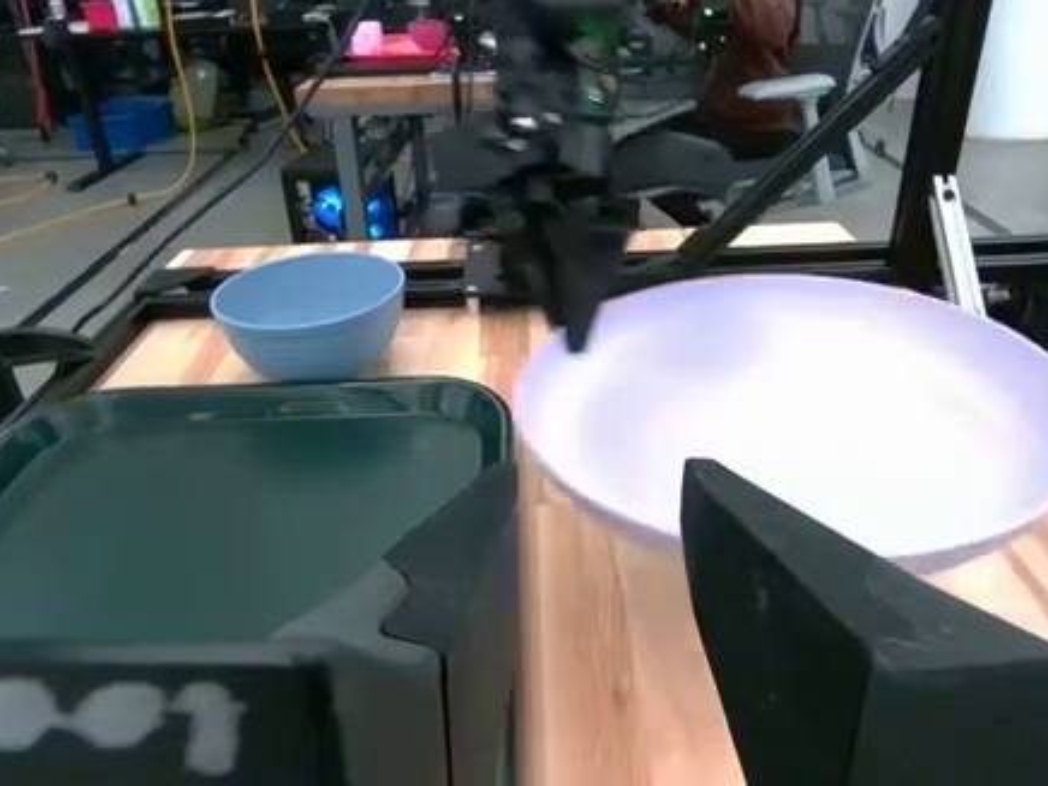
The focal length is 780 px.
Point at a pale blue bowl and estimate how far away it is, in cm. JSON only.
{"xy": [316, 340], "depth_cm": 56.2}
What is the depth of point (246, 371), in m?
0.639
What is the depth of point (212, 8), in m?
4.147
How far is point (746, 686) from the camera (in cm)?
8.2
